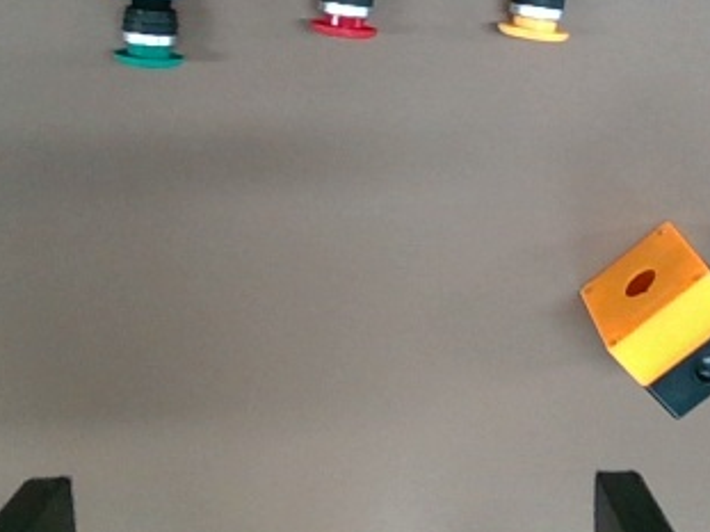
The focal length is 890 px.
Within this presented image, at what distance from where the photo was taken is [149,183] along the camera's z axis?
53.6cm

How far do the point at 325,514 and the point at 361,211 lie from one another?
0.232 meters

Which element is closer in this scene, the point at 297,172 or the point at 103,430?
the point at 297,172

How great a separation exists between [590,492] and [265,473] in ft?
0.743

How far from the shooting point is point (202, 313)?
0.574m

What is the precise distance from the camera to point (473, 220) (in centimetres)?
54.3

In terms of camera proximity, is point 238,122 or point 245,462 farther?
point 245,462

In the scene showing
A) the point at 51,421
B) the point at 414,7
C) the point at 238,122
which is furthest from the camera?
the point at 51,421

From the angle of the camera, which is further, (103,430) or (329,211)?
(103,430)

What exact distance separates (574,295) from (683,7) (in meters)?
0.190

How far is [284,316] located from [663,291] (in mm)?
233

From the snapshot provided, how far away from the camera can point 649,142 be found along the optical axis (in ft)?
1.705

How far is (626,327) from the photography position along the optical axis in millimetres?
500

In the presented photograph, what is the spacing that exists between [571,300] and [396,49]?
0.198m

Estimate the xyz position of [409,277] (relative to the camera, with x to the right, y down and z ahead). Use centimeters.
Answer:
(3.5, 0.6, 56.1)

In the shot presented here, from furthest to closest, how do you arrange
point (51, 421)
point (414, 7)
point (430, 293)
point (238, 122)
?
point (51, 421) > point (430, 293) > point (238, 122) > point (414, 7)

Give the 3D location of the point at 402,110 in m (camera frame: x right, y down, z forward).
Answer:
(0.028, -0.092, 0.514)

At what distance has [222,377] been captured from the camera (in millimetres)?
595

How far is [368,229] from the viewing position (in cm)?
54.8

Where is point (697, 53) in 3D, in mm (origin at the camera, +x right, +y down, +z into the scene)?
(200, -123, 495)

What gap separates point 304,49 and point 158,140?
0.340 ft

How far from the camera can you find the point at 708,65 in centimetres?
49.9

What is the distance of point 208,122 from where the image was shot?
51.9 centimetres
